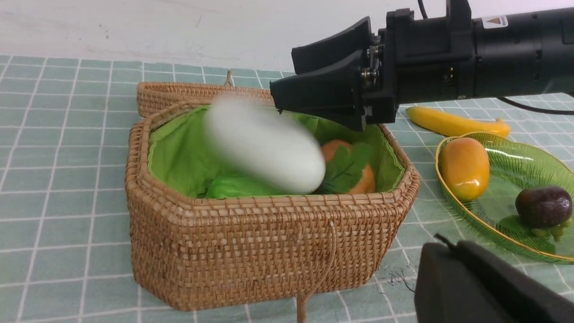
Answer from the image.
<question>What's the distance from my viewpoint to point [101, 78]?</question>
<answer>Approximately 65.0 cm.</answer>
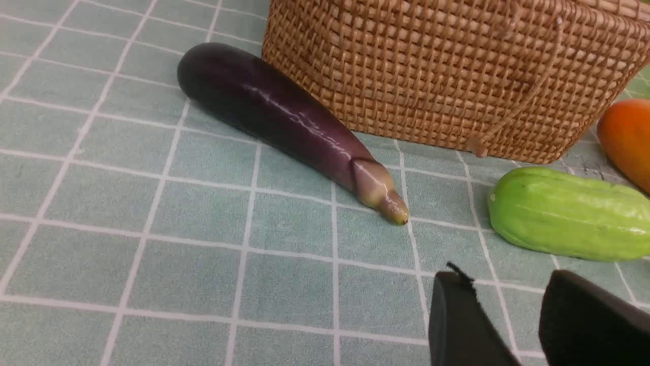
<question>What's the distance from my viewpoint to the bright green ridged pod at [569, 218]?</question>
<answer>Approximately 26.7 cm.</answer>
